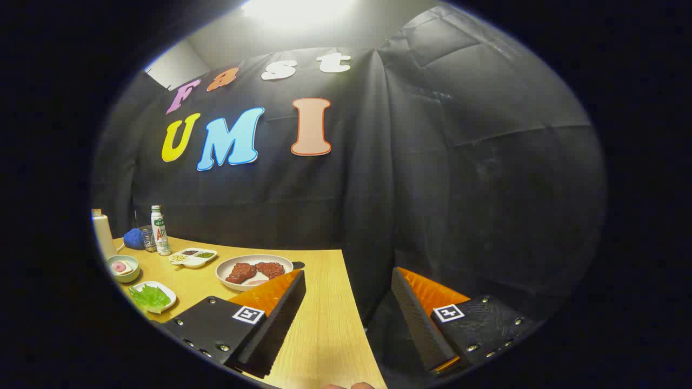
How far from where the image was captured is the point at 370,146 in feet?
2.18

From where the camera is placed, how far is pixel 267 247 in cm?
65.8

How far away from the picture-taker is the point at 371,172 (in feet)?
2.20

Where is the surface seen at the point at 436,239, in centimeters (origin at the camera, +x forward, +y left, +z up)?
(62.5, -33.3, -16.8)

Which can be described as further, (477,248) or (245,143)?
(245,143)

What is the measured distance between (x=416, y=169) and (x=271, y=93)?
30.45 inches

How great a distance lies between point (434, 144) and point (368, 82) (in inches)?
16.42

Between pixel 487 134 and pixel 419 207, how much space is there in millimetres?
445

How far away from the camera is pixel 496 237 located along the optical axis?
18.84 inches

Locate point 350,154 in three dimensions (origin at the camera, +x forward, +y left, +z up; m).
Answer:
(0.700, 0.007, 0.222)

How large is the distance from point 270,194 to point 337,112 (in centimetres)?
49.1

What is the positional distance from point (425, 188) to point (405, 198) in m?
0.09

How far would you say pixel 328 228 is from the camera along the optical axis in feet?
2.27

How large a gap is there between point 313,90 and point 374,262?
930 millimetres

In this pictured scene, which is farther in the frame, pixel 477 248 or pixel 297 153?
pixel 297 153

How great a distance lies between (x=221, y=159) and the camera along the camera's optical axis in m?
0.61

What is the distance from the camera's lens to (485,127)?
1.551ft

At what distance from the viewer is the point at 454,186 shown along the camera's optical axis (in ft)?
1.97

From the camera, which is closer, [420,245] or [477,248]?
[477,248]

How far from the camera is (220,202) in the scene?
0.62 metres

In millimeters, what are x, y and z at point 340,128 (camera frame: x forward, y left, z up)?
(688, 46, 352)
